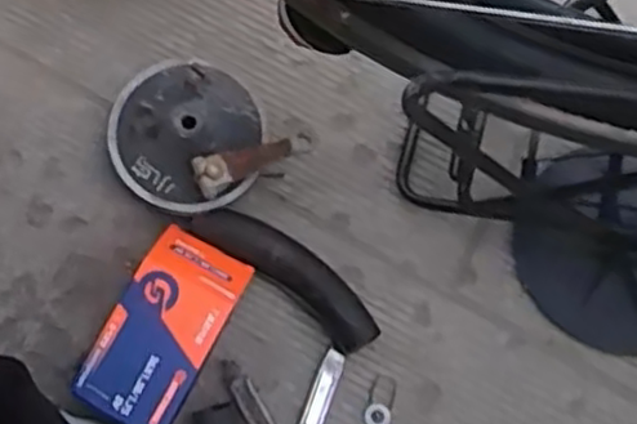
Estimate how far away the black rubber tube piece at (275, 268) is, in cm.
67.7
